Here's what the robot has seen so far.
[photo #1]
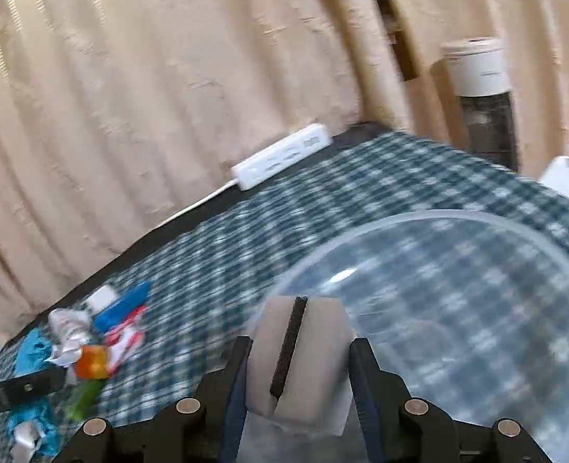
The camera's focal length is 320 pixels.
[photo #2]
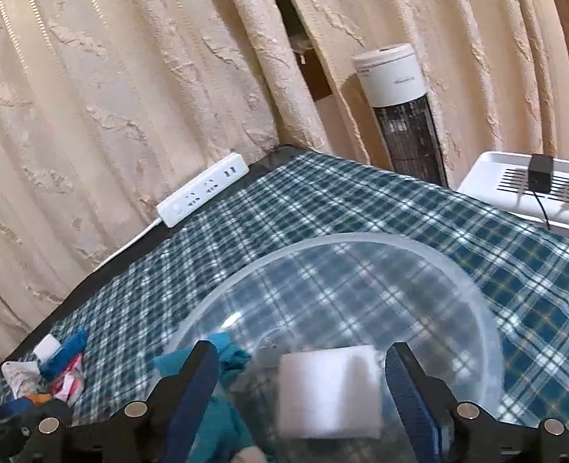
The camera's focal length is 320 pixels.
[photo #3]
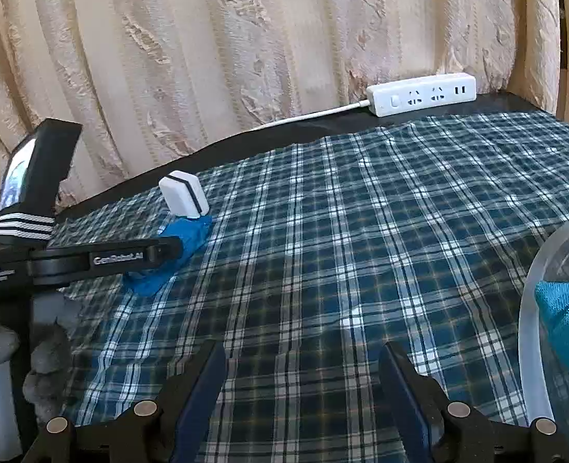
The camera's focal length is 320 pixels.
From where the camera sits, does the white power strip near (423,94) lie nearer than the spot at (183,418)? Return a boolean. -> false
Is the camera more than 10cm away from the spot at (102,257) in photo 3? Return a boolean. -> true
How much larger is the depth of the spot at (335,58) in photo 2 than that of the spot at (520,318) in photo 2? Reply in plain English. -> The additional distance from the camera to the spot at (335,58) in photo 2, beyond the spot at (520,318) in photo 2, is 42.2cm.
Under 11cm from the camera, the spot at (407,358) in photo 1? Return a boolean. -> false
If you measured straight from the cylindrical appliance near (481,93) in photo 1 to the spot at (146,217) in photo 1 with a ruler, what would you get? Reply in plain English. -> The actual distance between the cylindrical appliance near (481,93) in photo 1 and the spot at (146,217) in photo 1 is close to 67.8cm.
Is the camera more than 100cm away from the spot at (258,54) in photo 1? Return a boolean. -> false
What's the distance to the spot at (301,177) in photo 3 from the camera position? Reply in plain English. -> The camera sees the spot at (301,177) in photo 3 at a depth of 34.8cm.
